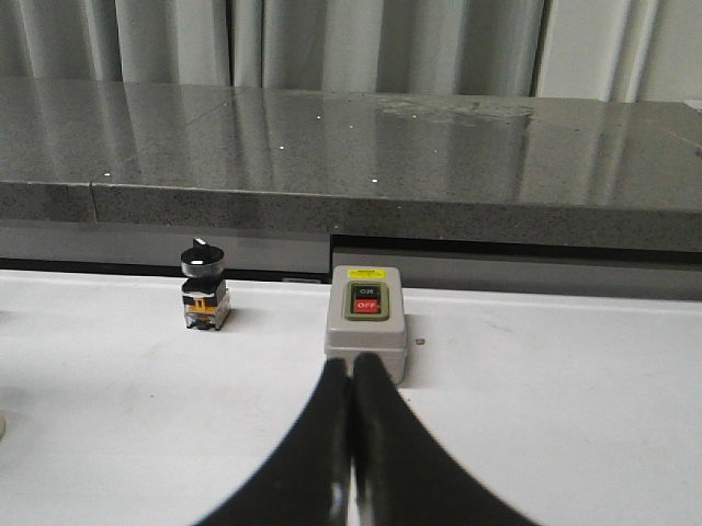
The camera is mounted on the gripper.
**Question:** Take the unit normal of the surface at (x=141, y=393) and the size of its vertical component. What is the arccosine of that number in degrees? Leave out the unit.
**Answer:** 0

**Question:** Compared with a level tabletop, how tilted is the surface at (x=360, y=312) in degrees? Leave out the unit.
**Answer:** 5

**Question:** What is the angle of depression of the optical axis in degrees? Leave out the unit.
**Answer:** 27

